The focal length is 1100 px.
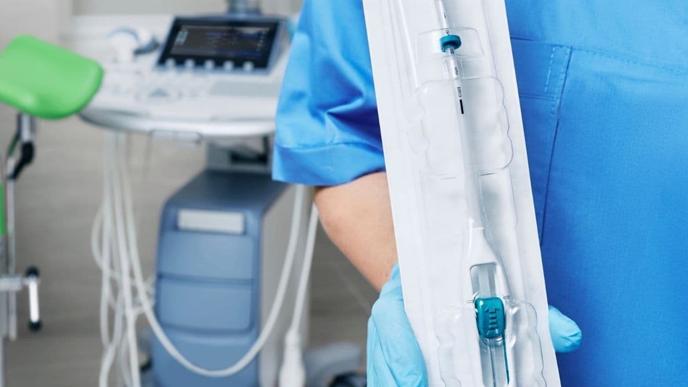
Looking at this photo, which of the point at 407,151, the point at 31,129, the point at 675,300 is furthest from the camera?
the point at 31,129

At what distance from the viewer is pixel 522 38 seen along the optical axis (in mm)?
707

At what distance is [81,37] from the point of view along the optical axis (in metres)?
2.87

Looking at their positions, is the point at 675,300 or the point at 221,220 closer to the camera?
the point at 675,300

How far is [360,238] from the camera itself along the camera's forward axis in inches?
30.7

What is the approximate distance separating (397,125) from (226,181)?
173 cm

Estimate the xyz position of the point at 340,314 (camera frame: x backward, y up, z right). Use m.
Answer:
(-3.26, -0.36, -0.01)

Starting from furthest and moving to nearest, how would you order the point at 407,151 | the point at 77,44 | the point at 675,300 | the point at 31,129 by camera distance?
the point at 77,44 > the point at 31,129 > the point at 675,300 > the point at 407,151

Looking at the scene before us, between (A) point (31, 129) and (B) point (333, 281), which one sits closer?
(A) point (31, 129)

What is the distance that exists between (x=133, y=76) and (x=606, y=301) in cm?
162

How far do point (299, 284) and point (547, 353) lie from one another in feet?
5.92

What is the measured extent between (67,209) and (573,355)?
2.34 metres

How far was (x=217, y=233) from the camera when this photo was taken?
2.16 metres

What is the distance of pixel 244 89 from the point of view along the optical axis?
214 centimetres

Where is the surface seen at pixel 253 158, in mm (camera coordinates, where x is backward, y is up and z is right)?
(-2394, 76, -197)

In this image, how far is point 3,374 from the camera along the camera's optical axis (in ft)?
7.31

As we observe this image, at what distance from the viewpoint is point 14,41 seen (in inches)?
83.4

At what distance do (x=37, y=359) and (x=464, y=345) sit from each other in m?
2.47

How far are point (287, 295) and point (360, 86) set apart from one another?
1.66 m

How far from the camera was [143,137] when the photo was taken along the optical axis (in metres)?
2.93

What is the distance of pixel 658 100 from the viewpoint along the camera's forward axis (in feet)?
2.22

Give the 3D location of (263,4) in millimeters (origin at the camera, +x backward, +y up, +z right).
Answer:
(-2932, 501, -214)

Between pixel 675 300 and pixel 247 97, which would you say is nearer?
pixel 675 300
